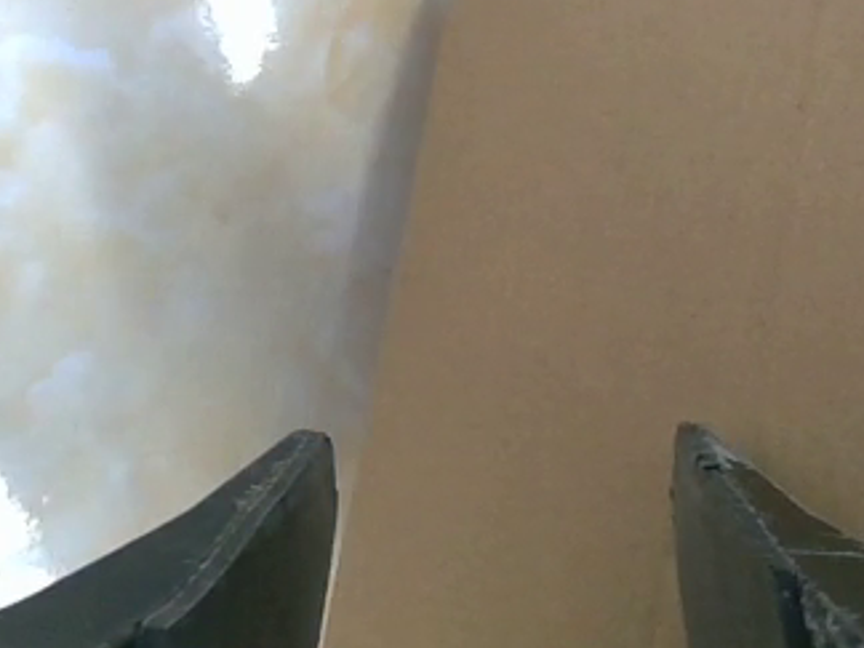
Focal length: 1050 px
Euclidean distance, fingertips → the box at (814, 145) in centimetres?

Estimated at 6.5 centimetres.

